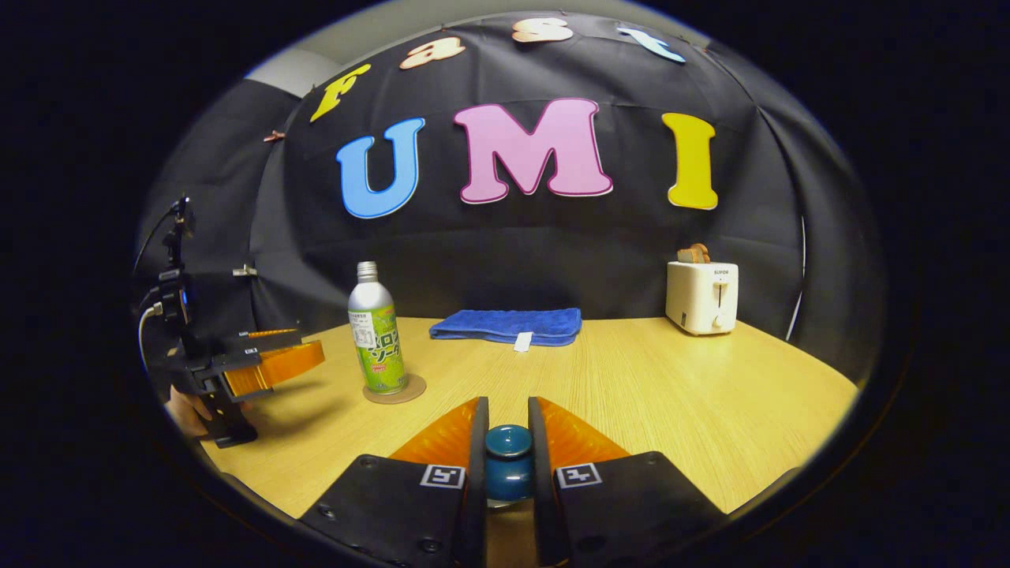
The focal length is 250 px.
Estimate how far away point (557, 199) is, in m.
0.571
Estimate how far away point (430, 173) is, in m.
0.579
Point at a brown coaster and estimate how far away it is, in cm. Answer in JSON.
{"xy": [415, 383], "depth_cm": 32.9}
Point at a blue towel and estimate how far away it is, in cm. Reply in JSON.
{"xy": [471, 324], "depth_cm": 62.5}
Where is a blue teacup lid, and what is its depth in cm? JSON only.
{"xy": [506, 440], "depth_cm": 9.4}
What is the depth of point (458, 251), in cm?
65.7
